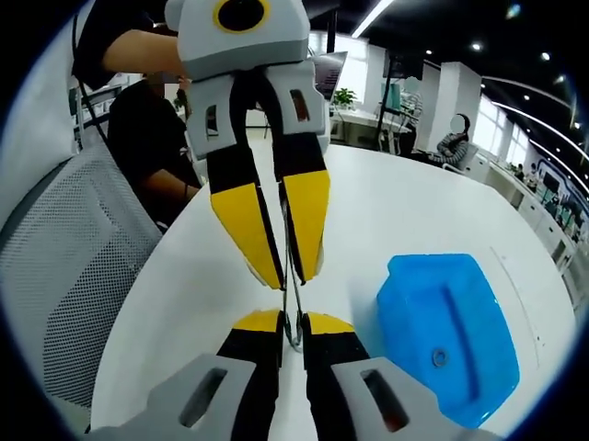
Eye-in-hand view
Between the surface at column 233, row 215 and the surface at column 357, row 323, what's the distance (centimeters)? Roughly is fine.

14 cm

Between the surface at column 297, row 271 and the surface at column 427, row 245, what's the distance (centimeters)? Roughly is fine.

25 cm

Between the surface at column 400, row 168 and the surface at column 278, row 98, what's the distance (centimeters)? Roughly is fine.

52 cm

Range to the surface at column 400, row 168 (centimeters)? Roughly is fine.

50 cm

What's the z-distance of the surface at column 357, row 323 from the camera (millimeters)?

152 mm

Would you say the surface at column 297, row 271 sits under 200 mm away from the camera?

yes

